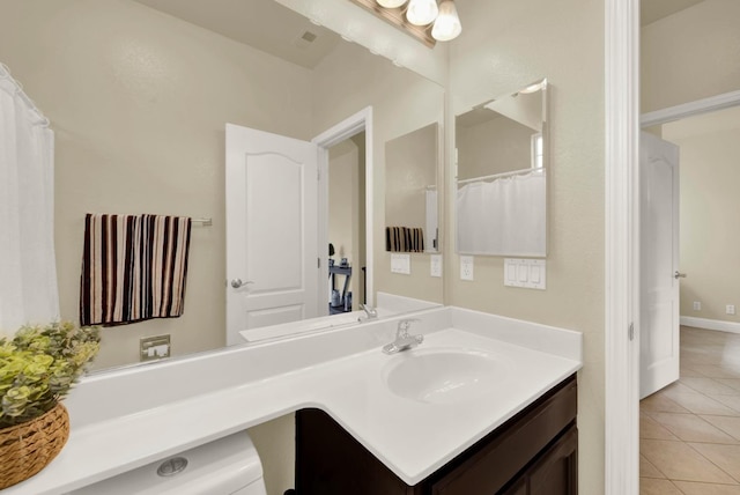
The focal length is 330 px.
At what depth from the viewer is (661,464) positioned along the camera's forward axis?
187 centimetres

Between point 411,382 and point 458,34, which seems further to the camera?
point 458,34

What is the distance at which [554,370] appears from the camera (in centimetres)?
111

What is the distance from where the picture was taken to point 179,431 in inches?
29.3

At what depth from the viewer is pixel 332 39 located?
1.25 meters

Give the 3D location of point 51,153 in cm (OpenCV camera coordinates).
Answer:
(-71, -21, 74)

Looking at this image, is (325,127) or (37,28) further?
(325,127)

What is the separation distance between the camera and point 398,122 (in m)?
1.56

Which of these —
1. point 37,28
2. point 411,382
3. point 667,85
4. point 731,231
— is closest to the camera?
point 37,28

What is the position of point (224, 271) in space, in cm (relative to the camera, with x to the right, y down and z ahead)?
(-44, 7, 101)

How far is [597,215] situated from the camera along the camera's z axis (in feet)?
3.87

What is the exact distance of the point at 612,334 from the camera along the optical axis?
114 cm

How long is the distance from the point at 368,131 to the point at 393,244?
0.53 meters

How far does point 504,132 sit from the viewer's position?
1434mm

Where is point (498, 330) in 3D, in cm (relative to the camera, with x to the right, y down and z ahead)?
(56, 36, 144)

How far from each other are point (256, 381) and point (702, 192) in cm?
600

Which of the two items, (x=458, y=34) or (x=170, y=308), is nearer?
(x=170, y=308)

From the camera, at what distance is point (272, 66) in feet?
3.58

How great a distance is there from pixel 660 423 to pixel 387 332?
223 centimetres

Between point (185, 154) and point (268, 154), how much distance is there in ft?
0.84

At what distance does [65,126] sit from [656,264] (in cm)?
345

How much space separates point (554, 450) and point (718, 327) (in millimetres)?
5127

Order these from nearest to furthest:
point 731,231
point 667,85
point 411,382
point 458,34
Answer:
1. point 411,382
2. point 458,34
3. point 667,85
4. point 731,231
